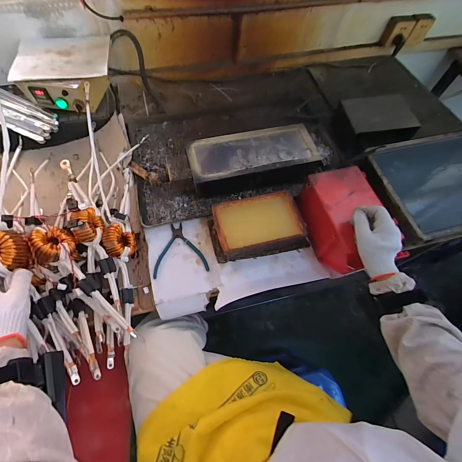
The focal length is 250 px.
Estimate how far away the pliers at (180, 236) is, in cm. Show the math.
Edge pixels: (153, 269), (209, 269)
Actual span across the view ≈ 13.6 cm
Span in the image = 209 - 153 = 56 px
Distance = focal length * actual span / span in the image = 250 * 13.6 / 56 = 60.7 cm
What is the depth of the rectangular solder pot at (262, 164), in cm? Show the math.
Edge pixels: (190, 172), (317, 147)
Actual span across the view ≈ 35.6 cm
Span in the image = sqrt((317 - 190)^2 + (172 - 147)^2) = 129 px
Distance = focal length * actual span / span in the image = 250 * 35.6 / 129 = 69.0 cm
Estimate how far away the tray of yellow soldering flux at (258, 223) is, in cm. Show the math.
Edge pixels: (210, 235), (301, 218)
Actual span across the view ≈ 22.5 cm
Span in the image = sqrt((301 - 210)^2 + (235 - 218)^2) = 93 px
Distance = focal length * actual span / span in the image = 250 * 22.5 / 93 = 60.5 cm
